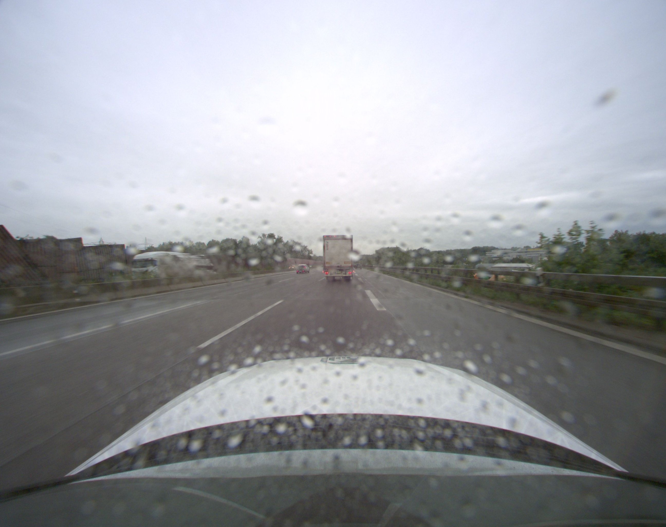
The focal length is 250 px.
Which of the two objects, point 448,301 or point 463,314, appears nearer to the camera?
point 463,314

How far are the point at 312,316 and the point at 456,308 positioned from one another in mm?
4762

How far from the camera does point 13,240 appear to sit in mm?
24036

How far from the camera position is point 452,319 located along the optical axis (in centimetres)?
655

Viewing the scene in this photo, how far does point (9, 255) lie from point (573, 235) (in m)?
44.1

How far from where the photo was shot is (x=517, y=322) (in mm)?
6230

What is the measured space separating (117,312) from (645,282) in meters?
14.2

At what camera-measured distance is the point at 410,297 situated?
1084 cm

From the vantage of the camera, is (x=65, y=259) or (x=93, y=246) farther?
(x=93, y=246)

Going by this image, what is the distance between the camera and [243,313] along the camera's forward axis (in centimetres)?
785

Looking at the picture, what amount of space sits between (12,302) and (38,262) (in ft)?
89.7

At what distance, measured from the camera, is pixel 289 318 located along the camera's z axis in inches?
273

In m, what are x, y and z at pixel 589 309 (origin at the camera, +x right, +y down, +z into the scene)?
(6.31, 1.17, 6.24)

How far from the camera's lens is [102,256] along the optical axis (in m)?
32.8

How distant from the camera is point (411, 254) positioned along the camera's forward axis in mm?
69070

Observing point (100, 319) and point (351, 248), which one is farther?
point (351, 248)

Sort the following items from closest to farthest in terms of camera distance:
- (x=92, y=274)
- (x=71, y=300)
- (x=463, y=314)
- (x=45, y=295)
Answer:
(x=463, y=314)
(x=45, y=295)
(x=71, y=300)
(x=92, y=274)

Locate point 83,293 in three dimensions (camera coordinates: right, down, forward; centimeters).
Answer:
(-1059, 129, 1038)

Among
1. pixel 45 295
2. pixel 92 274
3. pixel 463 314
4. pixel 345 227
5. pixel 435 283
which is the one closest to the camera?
pixel 463 314

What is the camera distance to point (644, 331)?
489 centimetres

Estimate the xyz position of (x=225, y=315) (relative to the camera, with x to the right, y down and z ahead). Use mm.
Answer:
(-3370, 1600, 7504)

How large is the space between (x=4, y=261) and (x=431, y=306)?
37.5 m

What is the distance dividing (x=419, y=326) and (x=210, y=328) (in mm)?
5055
